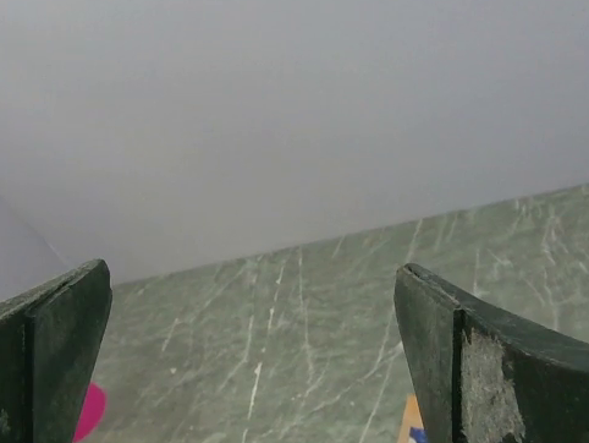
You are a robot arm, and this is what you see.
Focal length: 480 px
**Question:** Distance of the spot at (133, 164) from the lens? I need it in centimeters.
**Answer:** It's 90 cm away.

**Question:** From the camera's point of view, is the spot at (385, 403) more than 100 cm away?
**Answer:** no

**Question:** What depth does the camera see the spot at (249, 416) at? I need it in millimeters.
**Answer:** It's 718 mm away.

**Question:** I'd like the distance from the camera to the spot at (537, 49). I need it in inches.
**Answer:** About 26 in.

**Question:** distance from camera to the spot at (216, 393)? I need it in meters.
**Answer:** Depth: 0.78 m.

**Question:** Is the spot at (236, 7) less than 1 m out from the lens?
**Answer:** yes

